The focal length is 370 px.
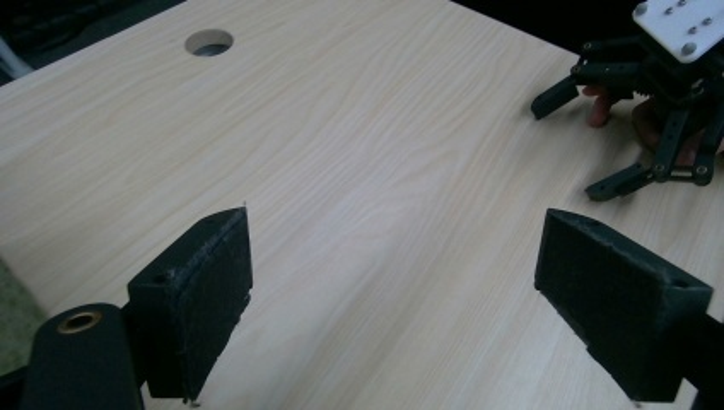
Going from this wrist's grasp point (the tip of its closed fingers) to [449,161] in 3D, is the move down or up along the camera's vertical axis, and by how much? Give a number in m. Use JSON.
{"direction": "up", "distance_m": 0.045}

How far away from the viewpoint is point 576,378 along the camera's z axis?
224mm

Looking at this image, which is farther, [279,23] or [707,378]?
[279,23]

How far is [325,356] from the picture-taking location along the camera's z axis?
0.738ft

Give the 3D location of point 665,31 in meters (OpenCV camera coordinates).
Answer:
(0.195, -0.112, 0.238)

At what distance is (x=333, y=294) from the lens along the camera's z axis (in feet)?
0.81

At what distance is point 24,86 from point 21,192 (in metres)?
0.13

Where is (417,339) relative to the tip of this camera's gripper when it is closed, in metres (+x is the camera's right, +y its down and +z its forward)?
(0.025, 0.077, 0.119)

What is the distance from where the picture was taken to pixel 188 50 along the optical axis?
390 mm

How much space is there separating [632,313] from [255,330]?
0.685ft

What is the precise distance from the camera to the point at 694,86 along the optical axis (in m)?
0.25

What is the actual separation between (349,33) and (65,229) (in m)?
0.32

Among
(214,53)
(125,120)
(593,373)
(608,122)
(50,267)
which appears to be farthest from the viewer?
(214,53)

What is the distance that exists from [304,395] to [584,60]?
0.35 meters

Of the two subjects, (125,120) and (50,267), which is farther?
(125,120)

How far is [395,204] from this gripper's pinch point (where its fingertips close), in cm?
17.4

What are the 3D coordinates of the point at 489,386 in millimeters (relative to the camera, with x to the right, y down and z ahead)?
(76, 108, 220)

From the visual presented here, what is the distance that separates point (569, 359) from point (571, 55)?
1.083 feet

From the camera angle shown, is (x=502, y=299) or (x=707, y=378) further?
(x=502, y=299)

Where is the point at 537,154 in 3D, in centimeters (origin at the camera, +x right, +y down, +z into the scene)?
(15.3, -4.4, 32.3)

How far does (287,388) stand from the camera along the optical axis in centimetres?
21.4

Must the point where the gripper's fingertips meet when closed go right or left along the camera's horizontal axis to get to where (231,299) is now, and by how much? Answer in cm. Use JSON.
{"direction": "left", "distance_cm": 3.9}

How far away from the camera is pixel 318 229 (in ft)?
0.89

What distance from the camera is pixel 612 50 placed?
309mm

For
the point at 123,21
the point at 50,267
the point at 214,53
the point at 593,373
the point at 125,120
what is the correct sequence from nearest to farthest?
the point at 593,373 → the point at 50,267 → the point at 125,120 → the point at 214,53 → the point at 123,21

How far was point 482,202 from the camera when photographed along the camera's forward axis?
0.29 meters
